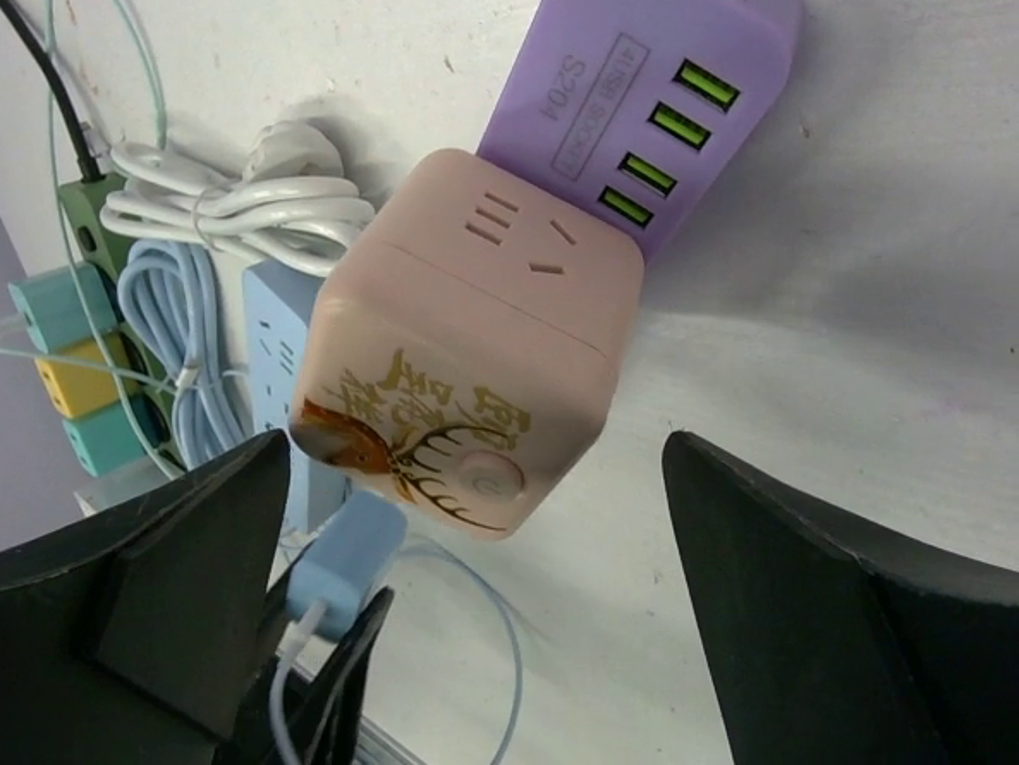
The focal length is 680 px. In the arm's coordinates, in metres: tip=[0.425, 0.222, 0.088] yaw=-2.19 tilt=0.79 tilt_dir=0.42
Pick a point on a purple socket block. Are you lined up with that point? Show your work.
Purple socket block: at (631, 9)
Where the gripper would land if lowered vertically: (476, 444)
Error right in the picture ≈ 0.008 m
Error up in the picture ≈ 0.085 m
Picture right, in the arm's axes = (cos(yaw), sin(yaw)) = (cos(-2.19), sin(-2.19)) = (-0.580, -0.814)
Picture up, in the arm's axes = (-sin(yaw), cos(yaw)) = (0.814, -0.580)
Move = error right * picture right + error up * picture up = 0.008 * (-0.580, -0.814) + 0.085 * (0.814, -0.580) = (0.065, -0.056) m
New position = tip + move = (0.425, 0.222) + (0.065, -0.056) = (0.490, 0.166) m
Distance to move = sqrt(0.065^2 + (-0.056)^2) = 0.086 m
Lined up (within 0.02 m)? 0.086 >= 0.02, so no
